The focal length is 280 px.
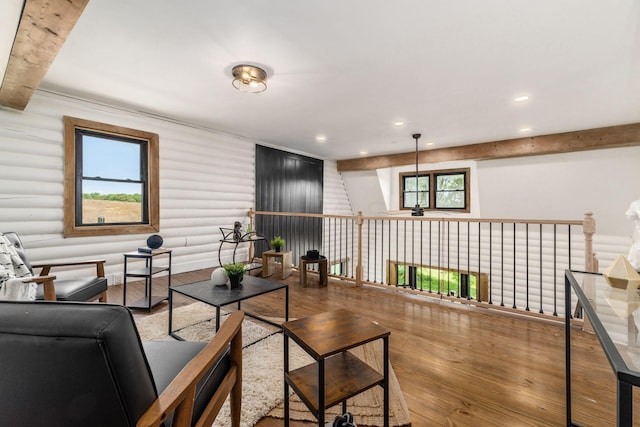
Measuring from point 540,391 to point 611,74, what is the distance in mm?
3011

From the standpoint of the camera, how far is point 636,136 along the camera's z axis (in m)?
4.05

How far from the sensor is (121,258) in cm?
385

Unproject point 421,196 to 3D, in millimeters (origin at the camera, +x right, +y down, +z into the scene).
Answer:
(2668, -447, 7340)

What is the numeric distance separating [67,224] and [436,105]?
15.8ft

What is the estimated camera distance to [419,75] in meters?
2.82

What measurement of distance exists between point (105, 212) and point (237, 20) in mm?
3213

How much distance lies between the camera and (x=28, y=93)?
8.93 feet

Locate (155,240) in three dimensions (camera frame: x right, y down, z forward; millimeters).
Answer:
(-1929, 317, 3275)

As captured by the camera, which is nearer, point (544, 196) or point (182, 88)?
point (182, 88)

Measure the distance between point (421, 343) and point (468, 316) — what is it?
910 mm

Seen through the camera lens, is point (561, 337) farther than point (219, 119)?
No

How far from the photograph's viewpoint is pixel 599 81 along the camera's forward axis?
2863mm

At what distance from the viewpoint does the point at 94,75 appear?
2883 mm

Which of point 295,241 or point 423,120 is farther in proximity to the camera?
point 295,241

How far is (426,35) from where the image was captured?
217 cm

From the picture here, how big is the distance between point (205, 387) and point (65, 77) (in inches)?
141

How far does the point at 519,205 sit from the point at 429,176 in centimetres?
208

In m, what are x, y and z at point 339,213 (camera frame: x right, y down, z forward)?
(0.57, 0.00, 8.21)

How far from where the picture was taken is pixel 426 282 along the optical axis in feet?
28.3

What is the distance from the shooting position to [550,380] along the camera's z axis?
1.87 meters

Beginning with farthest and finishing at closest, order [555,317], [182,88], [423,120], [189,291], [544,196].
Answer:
[544,196] → [423,120] → [182,88] → [555,317] → [189,291]

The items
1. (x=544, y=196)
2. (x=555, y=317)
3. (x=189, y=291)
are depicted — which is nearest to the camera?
(x=189, y=291)
